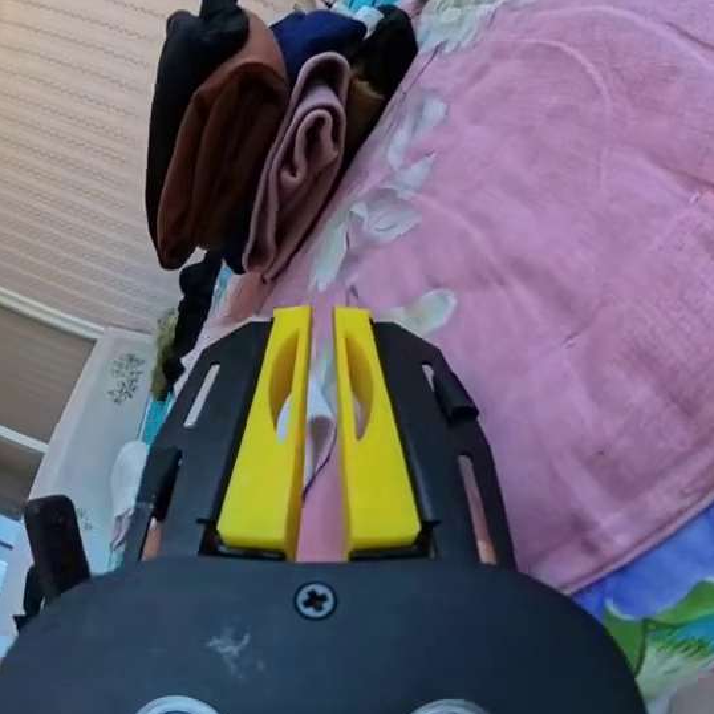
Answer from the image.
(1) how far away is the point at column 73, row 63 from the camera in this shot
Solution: 1312 millimeters.
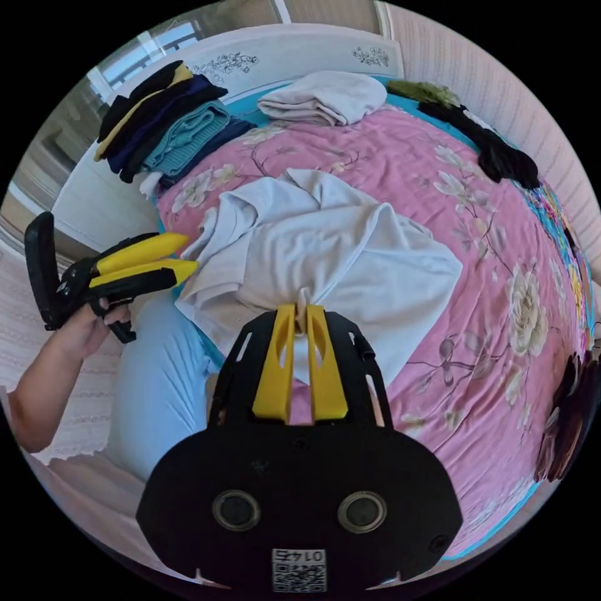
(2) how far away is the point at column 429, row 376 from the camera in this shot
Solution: 206 millimeters.
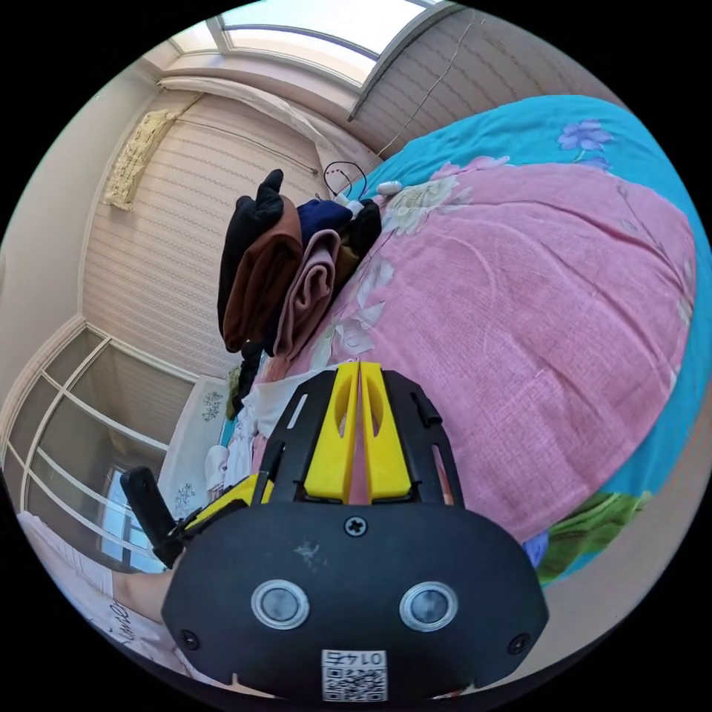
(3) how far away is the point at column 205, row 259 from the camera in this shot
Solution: 1731 millimeters.
